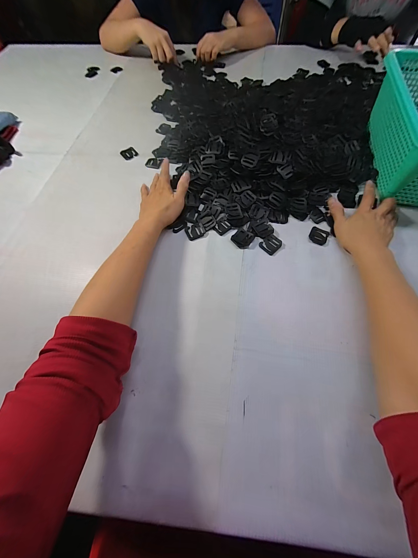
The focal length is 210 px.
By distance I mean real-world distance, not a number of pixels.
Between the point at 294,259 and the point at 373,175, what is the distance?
0.261 m

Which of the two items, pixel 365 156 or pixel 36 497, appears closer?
pixel 36 497

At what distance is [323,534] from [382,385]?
157 millimetres

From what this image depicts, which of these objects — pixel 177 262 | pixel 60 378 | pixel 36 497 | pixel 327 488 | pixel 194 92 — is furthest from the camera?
pixel 194 92

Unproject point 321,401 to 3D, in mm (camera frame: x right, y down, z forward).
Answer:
(143, 156, 274)

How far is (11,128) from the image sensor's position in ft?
1.781

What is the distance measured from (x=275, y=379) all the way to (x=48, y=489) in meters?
0.244

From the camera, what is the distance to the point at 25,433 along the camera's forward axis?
0.498 feet

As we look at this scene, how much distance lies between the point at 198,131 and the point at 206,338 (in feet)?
1.507

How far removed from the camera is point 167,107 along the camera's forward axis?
1.889 ft

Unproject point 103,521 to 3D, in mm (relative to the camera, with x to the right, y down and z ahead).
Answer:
(-133, 306, 270)

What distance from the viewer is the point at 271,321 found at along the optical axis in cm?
32.1

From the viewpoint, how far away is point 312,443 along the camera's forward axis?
0.253 meters

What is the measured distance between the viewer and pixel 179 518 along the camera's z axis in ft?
0.724

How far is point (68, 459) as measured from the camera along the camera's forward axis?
160 millimetres

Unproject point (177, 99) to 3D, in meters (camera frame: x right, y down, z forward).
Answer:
(-0.087, -0.492, 0.589)

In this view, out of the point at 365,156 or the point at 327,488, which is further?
the point at 365,156

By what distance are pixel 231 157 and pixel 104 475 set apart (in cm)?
53.5

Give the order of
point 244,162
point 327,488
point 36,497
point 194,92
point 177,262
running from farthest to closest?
point 194,92 → point 244,162 → point 177,262 → point 327,488 → point 36,497

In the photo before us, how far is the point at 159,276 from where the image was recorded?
351mm

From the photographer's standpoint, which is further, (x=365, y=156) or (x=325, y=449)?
(x=365, y=156)

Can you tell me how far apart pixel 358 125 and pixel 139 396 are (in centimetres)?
66.7

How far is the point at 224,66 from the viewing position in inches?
26.72
